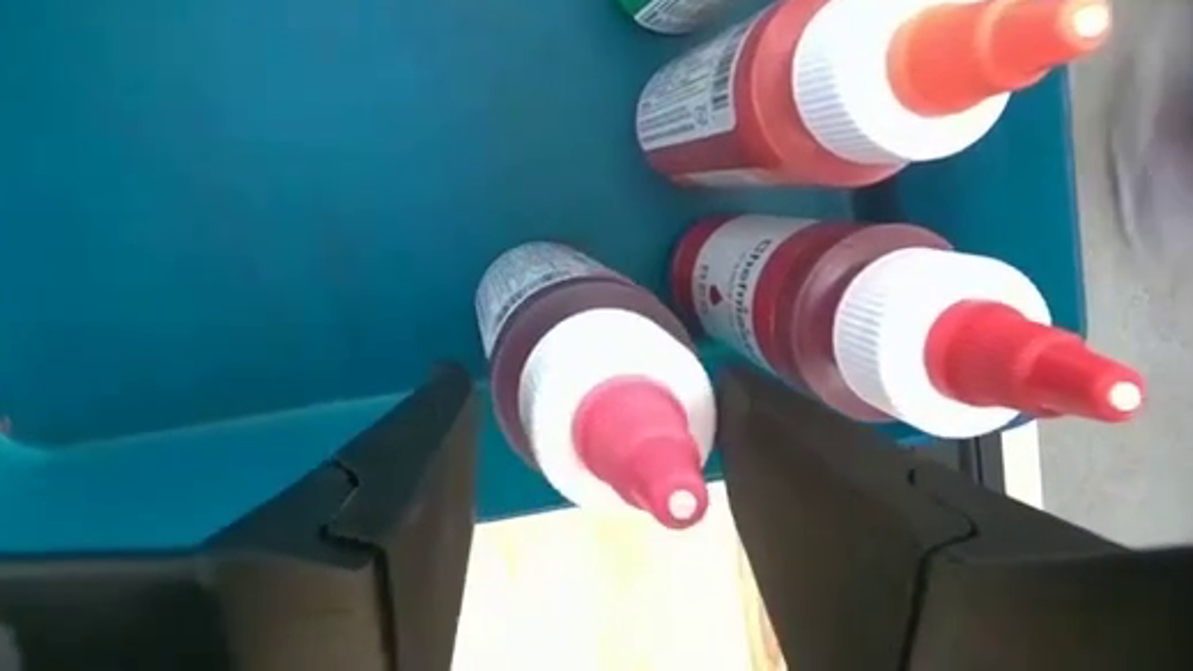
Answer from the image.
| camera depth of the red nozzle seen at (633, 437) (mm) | 88 |
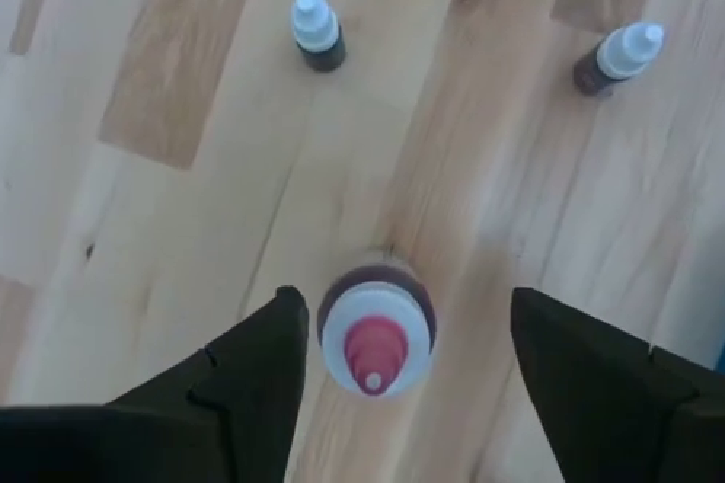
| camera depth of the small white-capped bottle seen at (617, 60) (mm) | 173 |
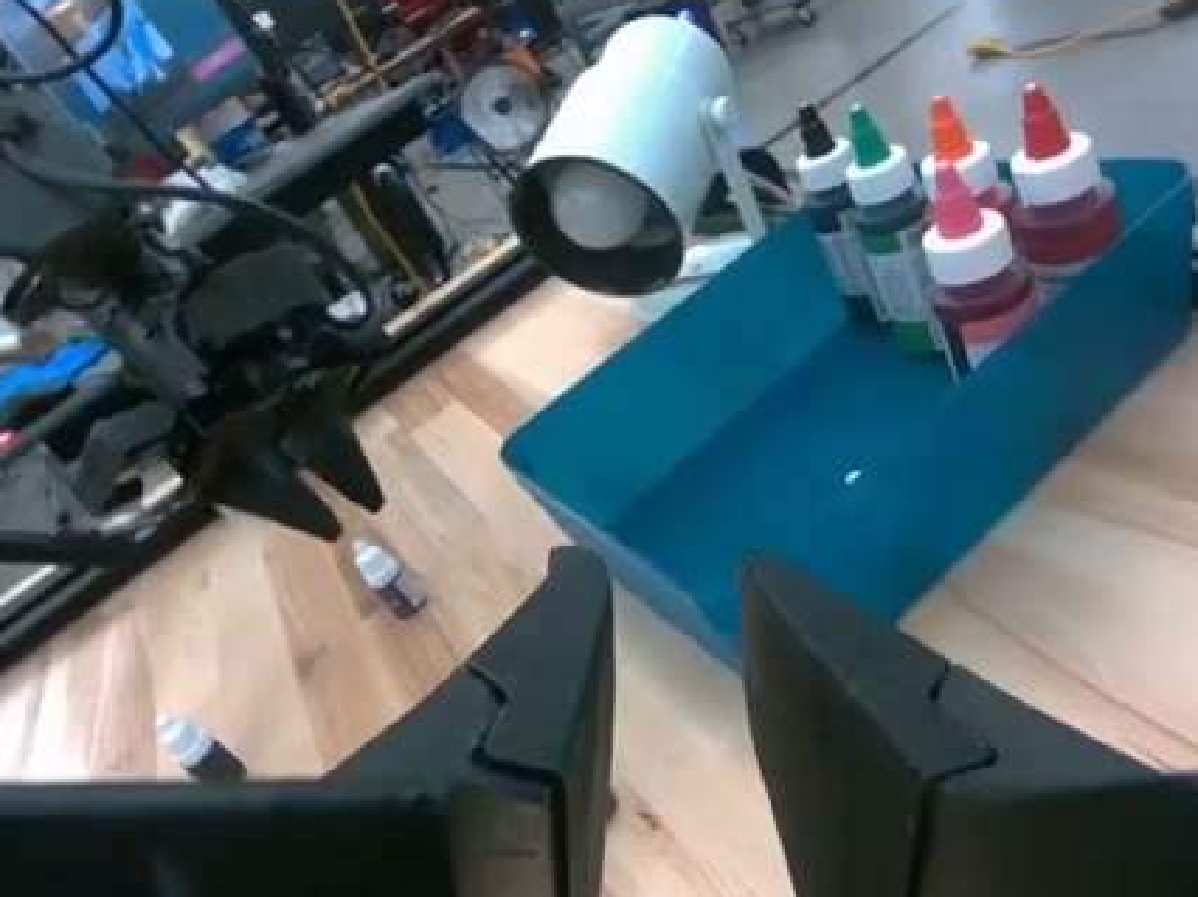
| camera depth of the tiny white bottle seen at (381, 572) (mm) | 468 |
